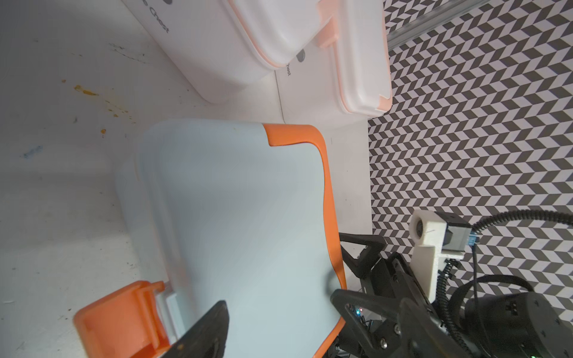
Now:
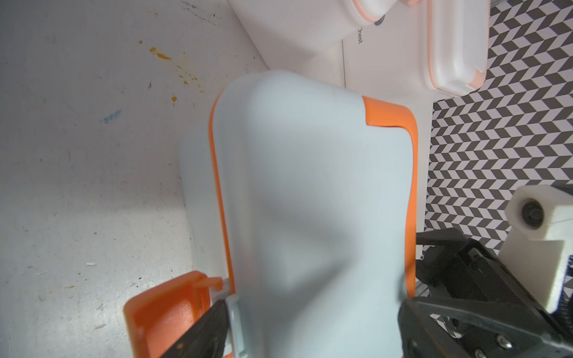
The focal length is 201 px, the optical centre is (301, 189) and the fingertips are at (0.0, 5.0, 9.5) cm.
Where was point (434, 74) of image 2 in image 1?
[346, 102]
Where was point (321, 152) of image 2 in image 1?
[227, 173]
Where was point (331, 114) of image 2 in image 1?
[233, 144]
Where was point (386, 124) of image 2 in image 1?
[291, 142]
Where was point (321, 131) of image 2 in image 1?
[225, 157]
